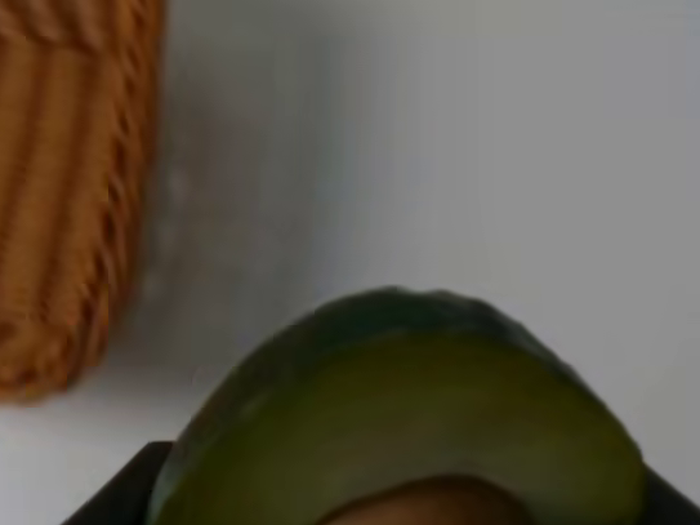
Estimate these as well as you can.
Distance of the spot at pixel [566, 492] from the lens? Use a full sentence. The range from the camera to the spot at pixel [566, 492] is 9.2 cm.
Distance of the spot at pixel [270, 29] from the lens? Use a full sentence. The range from the camera to the spot at pixel [270, 29] is 38.8 cm.
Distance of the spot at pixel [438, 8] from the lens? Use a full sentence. The range from the camera to the spot at pixel [438, 8] is 38.0 cm.
